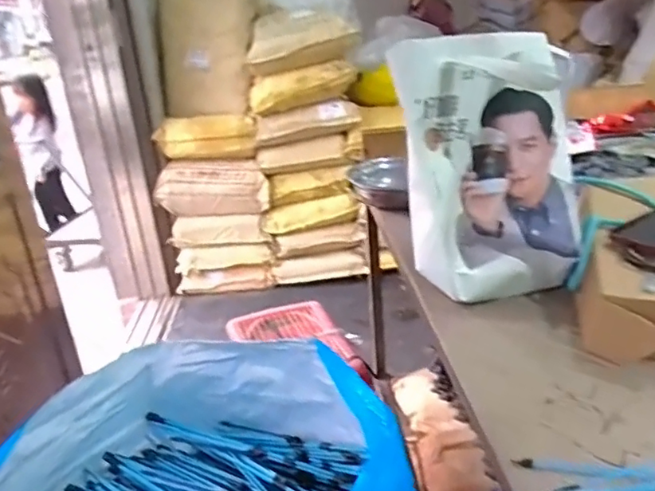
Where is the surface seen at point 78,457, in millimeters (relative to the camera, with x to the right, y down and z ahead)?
(-288, 245, 646)

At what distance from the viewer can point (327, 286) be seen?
2.665 meters

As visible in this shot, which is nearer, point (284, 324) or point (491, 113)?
point (491, 113)

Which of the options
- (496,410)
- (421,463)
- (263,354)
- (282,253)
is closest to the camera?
(496,410)

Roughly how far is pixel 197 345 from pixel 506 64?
50.1cm

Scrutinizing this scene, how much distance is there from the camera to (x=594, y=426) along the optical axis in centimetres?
54.7

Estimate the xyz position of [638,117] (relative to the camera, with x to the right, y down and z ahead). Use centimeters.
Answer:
(74.6, -30.7, 134.2)

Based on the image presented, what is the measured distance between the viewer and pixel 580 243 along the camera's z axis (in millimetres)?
716

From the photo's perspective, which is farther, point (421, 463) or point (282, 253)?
point (282, 253)

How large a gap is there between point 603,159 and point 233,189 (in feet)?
5.505

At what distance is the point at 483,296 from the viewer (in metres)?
0.756

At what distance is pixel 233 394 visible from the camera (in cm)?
69.3

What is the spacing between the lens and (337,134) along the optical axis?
91.54 inches

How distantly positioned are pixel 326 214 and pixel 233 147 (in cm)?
49.1

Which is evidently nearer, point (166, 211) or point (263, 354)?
point (263, 354)

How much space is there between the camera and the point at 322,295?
257.5cm

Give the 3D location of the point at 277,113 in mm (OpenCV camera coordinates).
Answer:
(-198, -523, 2220)

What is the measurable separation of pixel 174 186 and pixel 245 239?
0.372m

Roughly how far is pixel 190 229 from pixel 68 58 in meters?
0.804

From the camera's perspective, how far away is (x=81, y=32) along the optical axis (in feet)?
6.426

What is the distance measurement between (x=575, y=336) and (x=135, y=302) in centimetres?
220.5

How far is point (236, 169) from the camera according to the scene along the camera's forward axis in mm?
2476

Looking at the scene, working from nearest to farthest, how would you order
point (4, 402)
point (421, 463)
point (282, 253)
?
1. point (4, 402)
2. point (421, 463)
3. point (282, 253)
